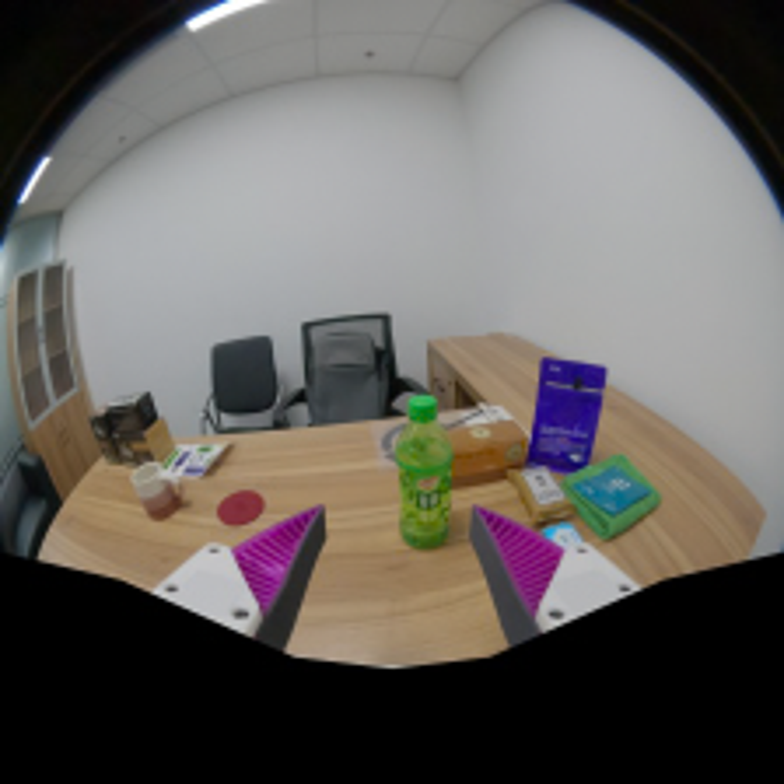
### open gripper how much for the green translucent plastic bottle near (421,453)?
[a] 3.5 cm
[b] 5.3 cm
[b]

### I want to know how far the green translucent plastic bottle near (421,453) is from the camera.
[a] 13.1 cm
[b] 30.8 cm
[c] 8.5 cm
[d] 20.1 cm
[b]

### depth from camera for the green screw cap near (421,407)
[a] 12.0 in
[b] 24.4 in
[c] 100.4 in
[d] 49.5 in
[a]

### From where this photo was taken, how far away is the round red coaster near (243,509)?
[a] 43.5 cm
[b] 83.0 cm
[a]

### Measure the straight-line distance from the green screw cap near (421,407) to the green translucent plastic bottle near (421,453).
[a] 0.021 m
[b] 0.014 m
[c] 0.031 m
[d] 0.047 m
[d]

